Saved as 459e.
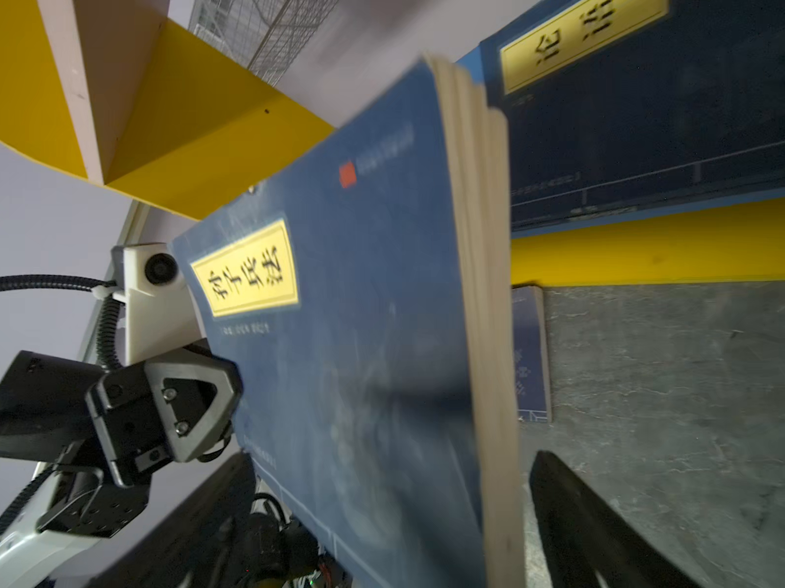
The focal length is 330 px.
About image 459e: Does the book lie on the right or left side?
Right.
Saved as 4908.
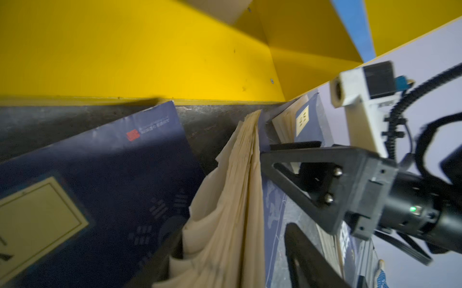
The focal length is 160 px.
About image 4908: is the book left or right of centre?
Left.
